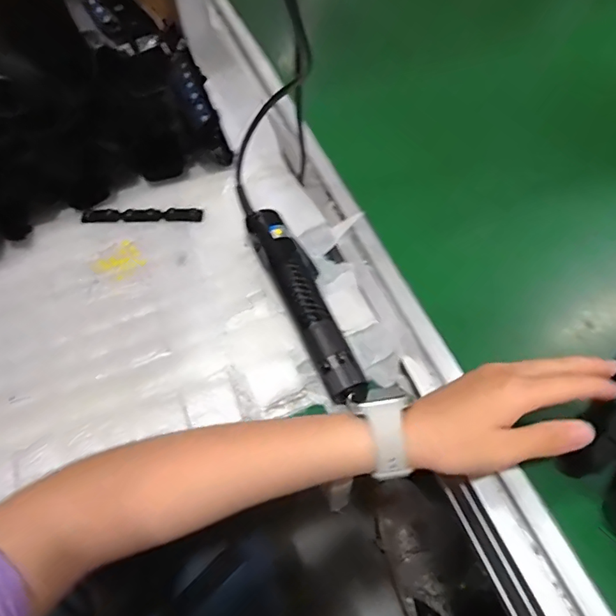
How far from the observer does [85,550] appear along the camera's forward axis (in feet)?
0.955

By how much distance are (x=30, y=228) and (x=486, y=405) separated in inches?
18.33

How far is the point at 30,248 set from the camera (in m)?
0.504

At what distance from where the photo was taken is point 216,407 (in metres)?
0.411

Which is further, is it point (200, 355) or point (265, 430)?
point (200, 355)

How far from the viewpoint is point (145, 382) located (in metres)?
0.421

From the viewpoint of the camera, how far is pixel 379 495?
35.97 inches

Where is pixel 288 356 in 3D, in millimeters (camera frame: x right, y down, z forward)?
(-17, 42, 432)

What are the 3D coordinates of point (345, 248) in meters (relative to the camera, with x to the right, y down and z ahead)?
(0.038, -0.060, 0.501)

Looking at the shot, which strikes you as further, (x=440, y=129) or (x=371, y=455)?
(x=440, y=129)

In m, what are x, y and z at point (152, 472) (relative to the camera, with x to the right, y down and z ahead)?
(-0.097, 0.103, 0.310)

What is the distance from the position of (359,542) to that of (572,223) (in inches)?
29.95

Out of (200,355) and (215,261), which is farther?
(215,261)

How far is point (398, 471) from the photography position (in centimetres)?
32.2

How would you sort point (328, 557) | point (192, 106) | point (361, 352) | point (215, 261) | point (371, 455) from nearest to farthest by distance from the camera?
point (371, 455)
point (361, 352)
point (215, 261)
point (192, 106)
point (328, 557)

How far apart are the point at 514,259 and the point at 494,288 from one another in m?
0.049

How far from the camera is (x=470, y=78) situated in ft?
2.007

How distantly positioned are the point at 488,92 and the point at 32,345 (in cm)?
58.6

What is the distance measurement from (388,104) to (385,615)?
950 mm

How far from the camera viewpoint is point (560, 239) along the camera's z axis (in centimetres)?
67.6

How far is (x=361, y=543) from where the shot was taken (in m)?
1.051

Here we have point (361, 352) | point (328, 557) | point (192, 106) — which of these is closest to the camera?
point (361, 352)

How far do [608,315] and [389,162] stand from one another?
0.361m
